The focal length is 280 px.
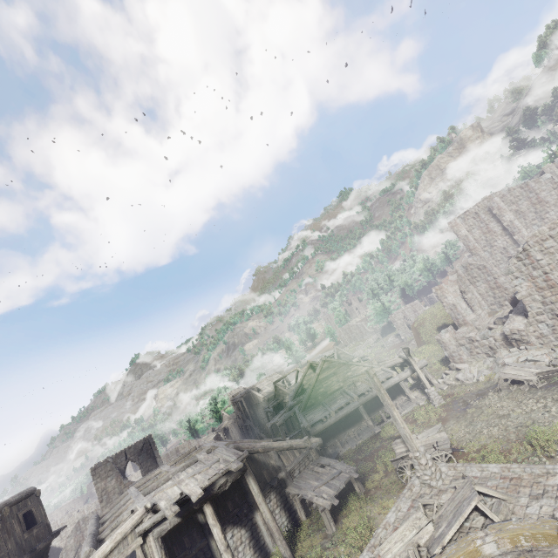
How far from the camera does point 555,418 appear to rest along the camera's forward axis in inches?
520

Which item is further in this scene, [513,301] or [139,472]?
[139,472]

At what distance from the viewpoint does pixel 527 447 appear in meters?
12.4

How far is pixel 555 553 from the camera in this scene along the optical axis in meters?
6.13

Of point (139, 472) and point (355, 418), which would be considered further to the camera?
point (139, 472)

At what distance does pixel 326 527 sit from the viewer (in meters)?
13.8

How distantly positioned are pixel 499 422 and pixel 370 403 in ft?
35.7

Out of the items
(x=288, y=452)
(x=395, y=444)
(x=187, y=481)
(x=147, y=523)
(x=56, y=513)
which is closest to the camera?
(x=147, y=523)

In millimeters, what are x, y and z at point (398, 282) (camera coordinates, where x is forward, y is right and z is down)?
(77500, 33301, 1090)

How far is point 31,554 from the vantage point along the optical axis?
15.3 meters

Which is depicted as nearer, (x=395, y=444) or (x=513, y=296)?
(x=395, y=444)

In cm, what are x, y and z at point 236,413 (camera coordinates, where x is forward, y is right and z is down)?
(6028, -914, 2910)

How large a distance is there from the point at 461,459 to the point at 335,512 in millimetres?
7120

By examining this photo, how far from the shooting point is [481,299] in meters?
30.4

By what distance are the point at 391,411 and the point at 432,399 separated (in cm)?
1192

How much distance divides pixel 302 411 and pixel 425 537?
651 inches

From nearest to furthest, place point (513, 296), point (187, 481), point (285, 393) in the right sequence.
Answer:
point (187, 481), point (513, 296), point (285, 393)

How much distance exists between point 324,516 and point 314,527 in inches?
66.8

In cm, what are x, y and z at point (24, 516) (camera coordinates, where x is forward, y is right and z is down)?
(1688, -1537, 1437)

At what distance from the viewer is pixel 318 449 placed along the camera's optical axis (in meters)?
21.4

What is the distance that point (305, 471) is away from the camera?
17.2 meters

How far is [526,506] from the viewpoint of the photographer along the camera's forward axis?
26.6 feet

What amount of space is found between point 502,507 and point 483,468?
223cm
